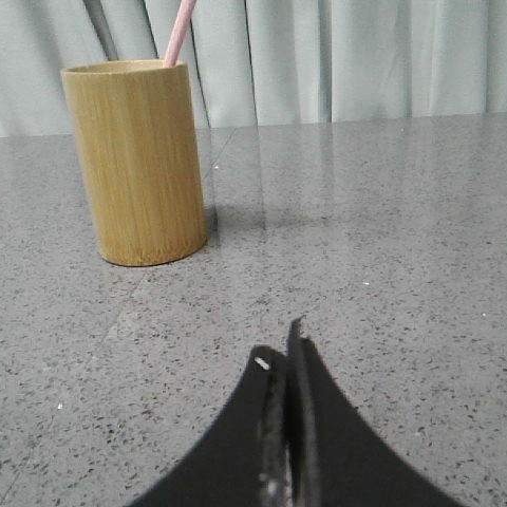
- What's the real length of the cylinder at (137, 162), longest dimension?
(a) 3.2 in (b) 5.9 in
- b
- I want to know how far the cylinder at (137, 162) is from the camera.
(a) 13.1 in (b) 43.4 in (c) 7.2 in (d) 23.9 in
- a
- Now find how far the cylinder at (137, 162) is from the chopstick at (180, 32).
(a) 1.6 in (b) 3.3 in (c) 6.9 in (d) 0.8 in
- b
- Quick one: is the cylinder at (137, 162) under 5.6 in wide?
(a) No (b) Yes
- b
